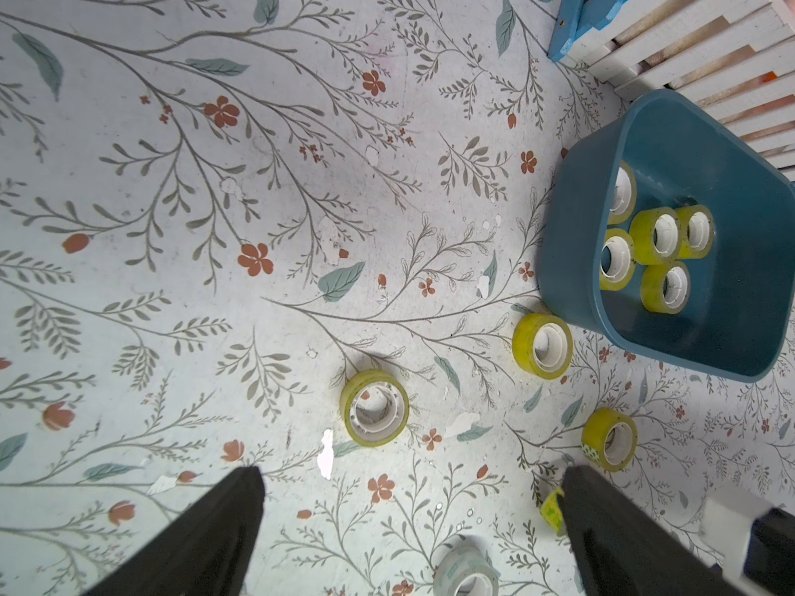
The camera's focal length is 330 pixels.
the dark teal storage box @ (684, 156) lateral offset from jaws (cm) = right 22.2
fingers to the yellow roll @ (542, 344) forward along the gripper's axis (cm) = 16.2
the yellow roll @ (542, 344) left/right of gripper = right
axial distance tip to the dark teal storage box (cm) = 23.7
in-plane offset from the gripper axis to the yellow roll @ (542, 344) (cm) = right 9.8, down 6.7
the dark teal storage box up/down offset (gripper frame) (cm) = up 6.0
